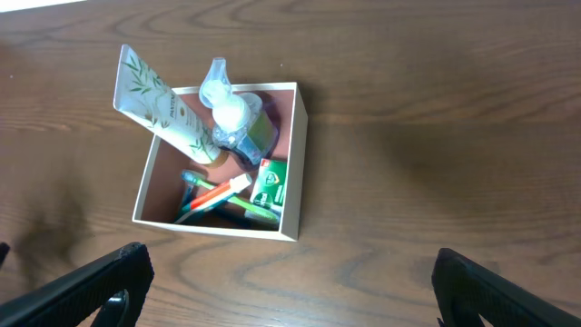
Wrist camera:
Operator: How far does the surface at x=161, y=195 lie from the point of view of this shot? Reply in plain English.
Robot: Its depth is about 404 mm.
Operator: How far does the surface at x=100, y=212 lie from the point of view of this shot? Reply in plain English.
Robot: Its depth is about 481 mm.
Operator: How far does the surface at x=561, y=80 lie from the point of view of this shot? Reply in plain English.
Robot: Its depth is about 392 mm.
Operator: How far does the surface at x=51, y=75 lie from the point of view of this shot? Reply in plain English.
Robot: Its depth is about 630 mm.
Operator: How far does the surface at x=434, y=221 lie from the point of view of this shot? Reply in plain English.
Robot: Its depth is about 367 mm.
Operator: How far does the surface at x=306, y=162 lie from the point of view of this shot? Reply in plain English.
Robot: Its depth is about 433 mm.
Operator: camera to the surface at x=72, y=151 distance pls
Reply in plain English.
Robot: That's 541 mm.
Operator: For the log: distance between the surface at x=434, y=221 and the surface at x=72, y=151? Reply in plain English.
Robot: 615 mm or so.
